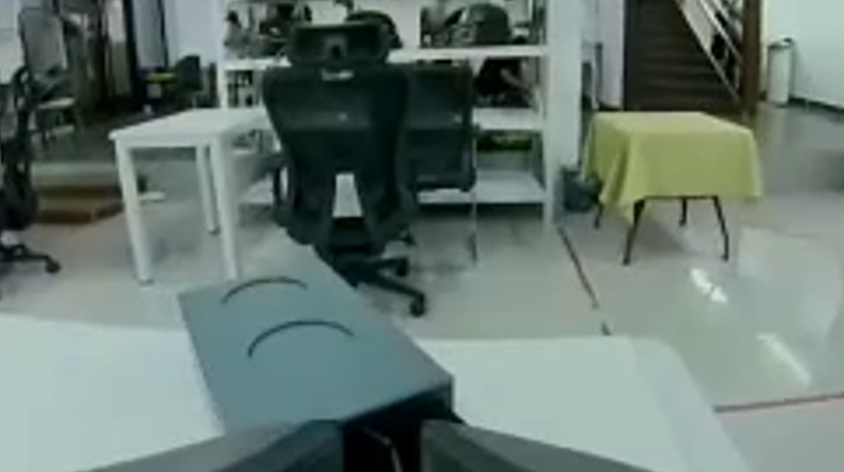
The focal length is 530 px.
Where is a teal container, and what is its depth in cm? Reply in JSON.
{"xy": [306, 344], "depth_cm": 38.5}
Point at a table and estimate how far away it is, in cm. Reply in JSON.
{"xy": [40, 365], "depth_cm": 46.0}
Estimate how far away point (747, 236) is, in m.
2.58
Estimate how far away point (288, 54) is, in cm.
175.7
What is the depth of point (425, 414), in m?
0.32
